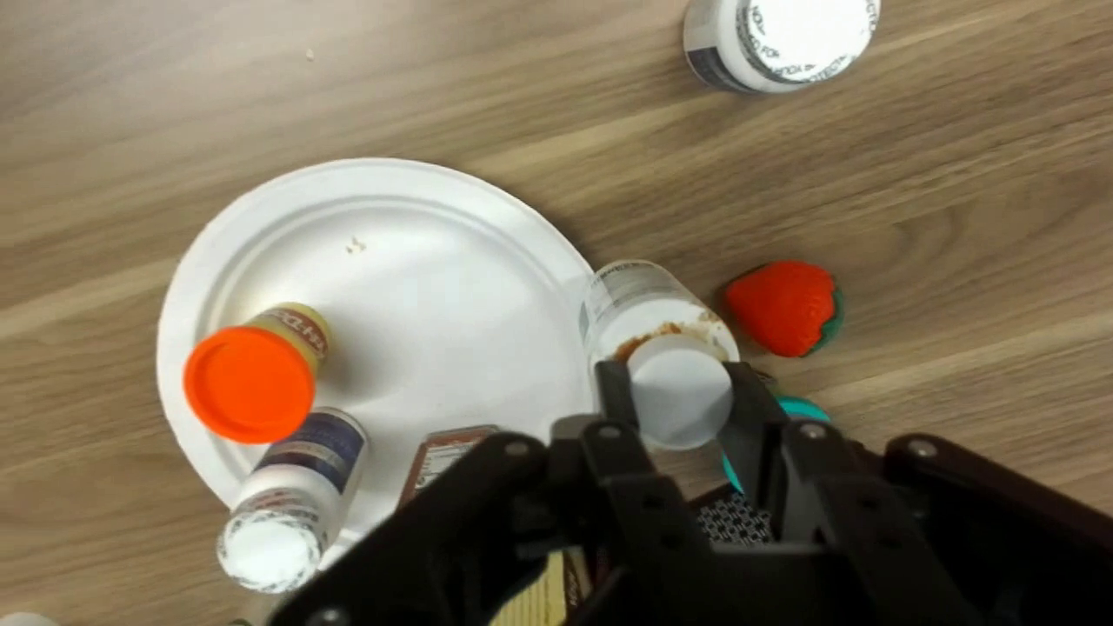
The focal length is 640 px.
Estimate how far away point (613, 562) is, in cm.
9.4
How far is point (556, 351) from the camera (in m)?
0.311
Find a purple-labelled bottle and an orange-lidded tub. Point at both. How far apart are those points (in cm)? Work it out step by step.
Purple-labelled bottle: pixel (297, 499), depth ≈ 25.8 cm
Orange-lidded tub: pixel (251, 379), depth ≈ 26.1 cm
Gap across the image ≈ 5.2 cm
Depth gap = 26.1 - 25.8 = 0.3 cm
Distance = sqrt(gap across the image^2 + depth gap^2) = sqrt(5.2^2 + 0.3^2) = 5.2 cm
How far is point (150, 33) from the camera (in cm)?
26.6
